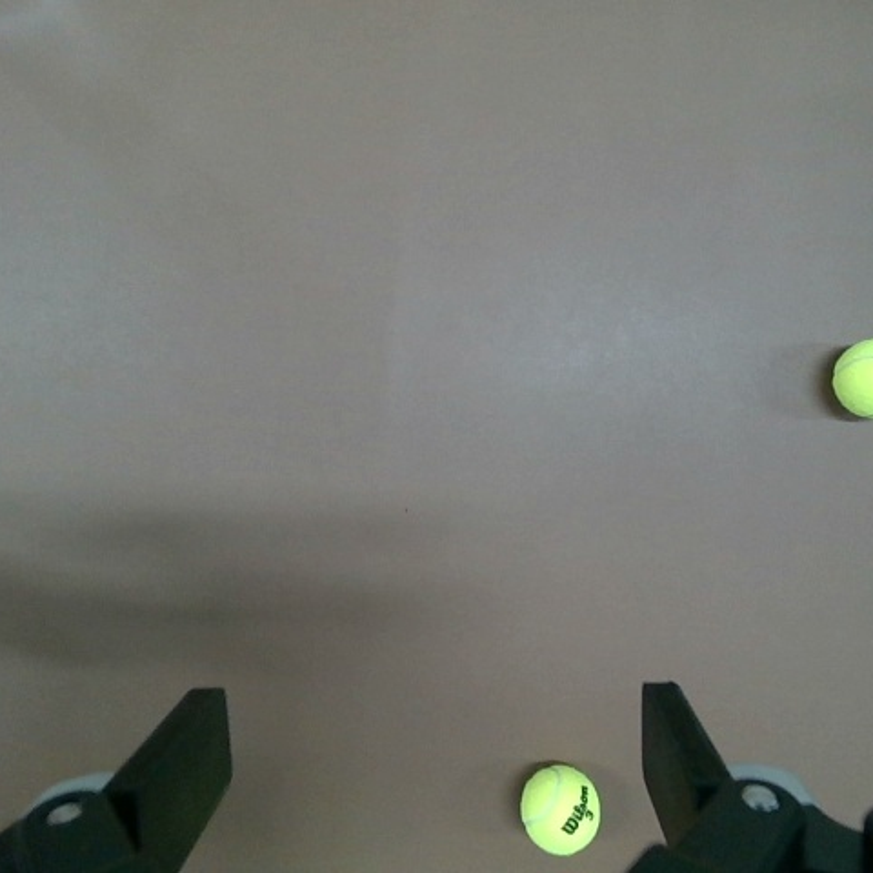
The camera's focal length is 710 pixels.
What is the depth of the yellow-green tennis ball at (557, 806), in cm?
55.1
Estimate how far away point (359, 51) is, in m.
0.602
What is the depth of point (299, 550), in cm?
62.5
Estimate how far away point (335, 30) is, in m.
0.601
